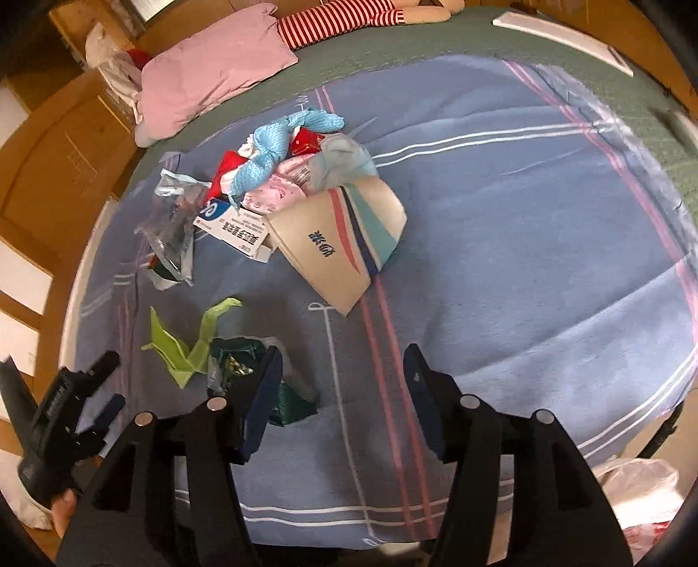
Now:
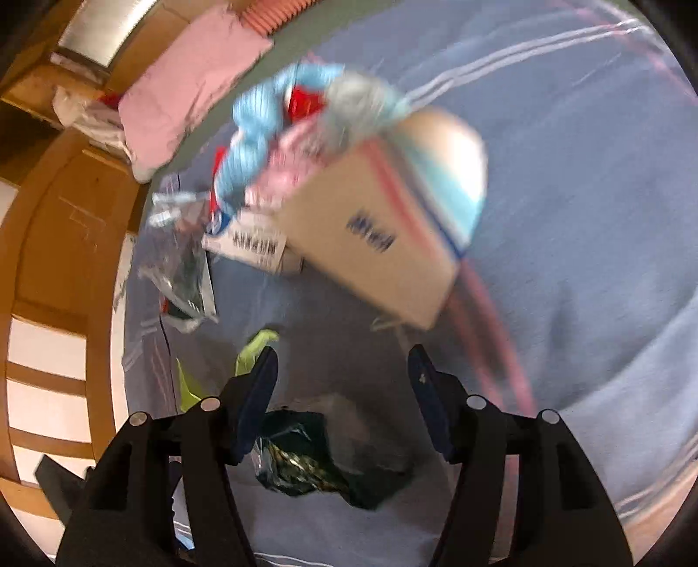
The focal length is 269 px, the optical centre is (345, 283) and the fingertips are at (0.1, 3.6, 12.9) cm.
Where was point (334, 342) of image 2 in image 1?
[281, 313]
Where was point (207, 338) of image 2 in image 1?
[178, 297]
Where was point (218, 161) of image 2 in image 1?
[225, 162]
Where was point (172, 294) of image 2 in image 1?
[162, 255]
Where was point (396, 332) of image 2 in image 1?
[324, 314]
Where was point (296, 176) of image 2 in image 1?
[283, 194]
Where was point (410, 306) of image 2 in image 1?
[337, 298]
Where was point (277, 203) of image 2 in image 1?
[264, 209]
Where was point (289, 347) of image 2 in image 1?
[248, 313]
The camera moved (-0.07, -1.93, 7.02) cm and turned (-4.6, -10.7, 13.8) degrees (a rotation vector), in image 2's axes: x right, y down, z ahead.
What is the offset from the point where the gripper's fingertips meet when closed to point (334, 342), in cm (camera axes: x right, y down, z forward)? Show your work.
Same point in image 1: (281, 313)
Lens distortion: small
Corrected for the turn = (281, 313) rotated by (4.6, 10.7, -13.8) degrees = (338, 299)
Shift in y = 299 - 342 = -43 px
Pixels from centre = 299 - 283 = 16 px
Depth = (focal length * move down - pixels from centre * move ahead) / shift = (269 * (-1.93) - 16 * 7.02) / (-43) = (-519.17 - 112.32) / (-43) = -631.49 / (-43) = 14.7 cm
Right of the camera = (x - centre x) * depth / focal length = (334 - 345) * 14.7 / 269 = -0.6 cm
Down from the camera = (y - centre y) * depth / focal length = (342 - 283) * 14.7 / 269 = 3.2 cm
Offset = (right, down, depth) - fingertips = (-0.6, 3.2, 14.7) - (0.1, 3.6, 12.9) = (-0.7, -0.4, 1.8) cm
Is that point where the fingertips would close? no
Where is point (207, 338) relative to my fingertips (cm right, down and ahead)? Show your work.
Same point in image 1: (178, 297)
Lens distortion: too large to triangulate
Depth by eye ~ 22.8 cm
Right of the camera ~ -13.1 cm
Down from the camera ~ 5.3 cm
Offset = (right, down, depth) - fingertips = (-13.1, 5.3, 22.8) - (0.1, 3.6, 12.9) = (-13.2, 1.7, 9.9) cm
Is that point where the fingertips would close? no
